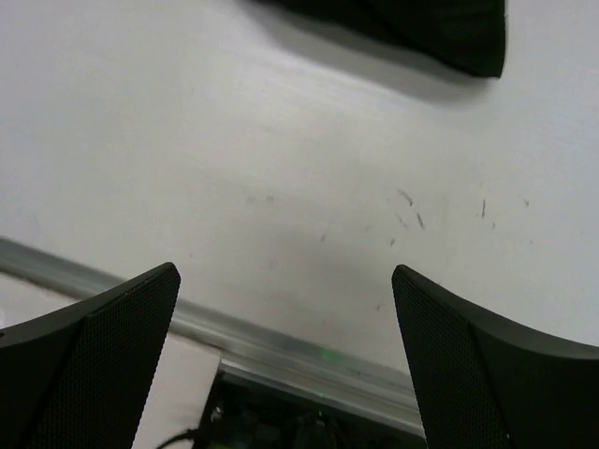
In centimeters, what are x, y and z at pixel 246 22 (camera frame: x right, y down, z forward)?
(-3.6, -14.1, 24.8)

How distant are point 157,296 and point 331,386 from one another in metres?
0.237

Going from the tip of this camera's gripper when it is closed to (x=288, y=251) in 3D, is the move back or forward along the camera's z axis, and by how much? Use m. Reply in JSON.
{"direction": "forward", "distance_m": 0.140}

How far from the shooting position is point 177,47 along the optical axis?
0.255 metres

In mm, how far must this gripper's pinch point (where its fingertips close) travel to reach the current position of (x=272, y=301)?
160

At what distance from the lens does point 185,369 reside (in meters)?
0.316

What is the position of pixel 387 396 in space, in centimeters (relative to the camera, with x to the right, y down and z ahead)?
(7.6, 14.5, 31.9)

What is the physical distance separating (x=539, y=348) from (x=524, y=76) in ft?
0.795

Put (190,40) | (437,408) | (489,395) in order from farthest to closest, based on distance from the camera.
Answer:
(190,40)
(437,408)
(489,395)

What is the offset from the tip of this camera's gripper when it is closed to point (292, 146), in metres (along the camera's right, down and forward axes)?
(0.001, -0.078, 0.118)

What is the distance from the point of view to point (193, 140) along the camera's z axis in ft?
0.891

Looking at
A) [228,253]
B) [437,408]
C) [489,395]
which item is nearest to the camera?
[489,395]

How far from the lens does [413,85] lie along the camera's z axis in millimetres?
251

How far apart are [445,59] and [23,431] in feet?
0.872

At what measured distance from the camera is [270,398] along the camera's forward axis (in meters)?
0.324

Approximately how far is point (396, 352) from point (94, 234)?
0.269 metres

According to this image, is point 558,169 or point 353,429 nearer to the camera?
point 558,169

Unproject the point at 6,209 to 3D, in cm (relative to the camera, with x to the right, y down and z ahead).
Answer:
(-24.2, -1.7, 29.8)

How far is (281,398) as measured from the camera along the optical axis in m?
0.323

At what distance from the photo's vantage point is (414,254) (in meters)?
0.283

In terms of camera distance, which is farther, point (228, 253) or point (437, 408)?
point (228, 253)

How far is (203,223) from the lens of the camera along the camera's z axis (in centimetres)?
28.8

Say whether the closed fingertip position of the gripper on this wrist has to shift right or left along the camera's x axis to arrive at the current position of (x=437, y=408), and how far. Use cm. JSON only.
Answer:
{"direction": "right", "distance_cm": 4.6}

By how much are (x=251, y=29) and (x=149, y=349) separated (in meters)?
0.219

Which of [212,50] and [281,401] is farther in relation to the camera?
[281,401]

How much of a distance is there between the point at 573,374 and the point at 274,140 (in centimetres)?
23.9

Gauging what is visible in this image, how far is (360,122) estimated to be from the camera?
0.852 feet
